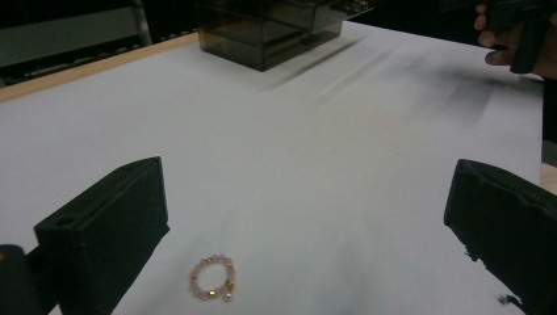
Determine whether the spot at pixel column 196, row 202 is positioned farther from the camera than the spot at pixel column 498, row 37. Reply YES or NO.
NO
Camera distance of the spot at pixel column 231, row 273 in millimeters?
177 mm
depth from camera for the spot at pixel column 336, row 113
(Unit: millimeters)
328 mm
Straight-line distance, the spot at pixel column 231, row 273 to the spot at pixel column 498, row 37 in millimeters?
421 mm
